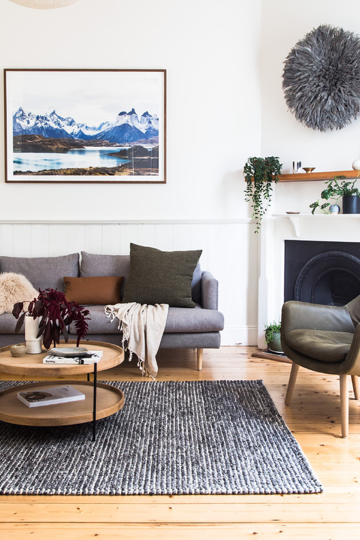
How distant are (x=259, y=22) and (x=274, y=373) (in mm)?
3028

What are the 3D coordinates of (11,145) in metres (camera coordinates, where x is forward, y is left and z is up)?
(4.74, 1.48, 1.09)

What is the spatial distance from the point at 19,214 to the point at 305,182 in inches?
99.5

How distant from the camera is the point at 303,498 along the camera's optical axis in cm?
226

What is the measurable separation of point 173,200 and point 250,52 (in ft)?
4.84

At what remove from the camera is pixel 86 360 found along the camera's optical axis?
2714 millimetres

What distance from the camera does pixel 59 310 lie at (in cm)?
279

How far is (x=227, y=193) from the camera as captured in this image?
4839mm

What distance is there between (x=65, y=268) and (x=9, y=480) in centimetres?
235

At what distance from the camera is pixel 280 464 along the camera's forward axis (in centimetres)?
252

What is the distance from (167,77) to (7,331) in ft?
8.37

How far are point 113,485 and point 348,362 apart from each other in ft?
4.34

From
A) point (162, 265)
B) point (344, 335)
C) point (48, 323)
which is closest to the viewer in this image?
point (48, 323)

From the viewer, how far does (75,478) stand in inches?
94.2

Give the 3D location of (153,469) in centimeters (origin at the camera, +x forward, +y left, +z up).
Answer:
(247, 12, -89)

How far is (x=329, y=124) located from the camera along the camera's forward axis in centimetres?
432

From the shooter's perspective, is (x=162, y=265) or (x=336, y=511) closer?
(x=336, y=511)

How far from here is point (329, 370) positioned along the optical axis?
9.63 feet

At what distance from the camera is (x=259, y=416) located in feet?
10.2

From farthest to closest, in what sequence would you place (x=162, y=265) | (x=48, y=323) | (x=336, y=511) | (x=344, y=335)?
(x=162, y=265), (x=344, y=335), (x=48, y=323), (x=336, y=511)

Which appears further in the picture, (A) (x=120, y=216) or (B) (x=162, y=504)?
(A) (x=120, y=216)

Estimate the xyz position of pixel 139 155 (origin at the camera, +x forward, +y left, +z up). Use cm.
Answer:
(477, 36, 102)

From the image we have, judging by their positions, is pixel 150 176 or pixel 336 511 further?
pixel 150 176
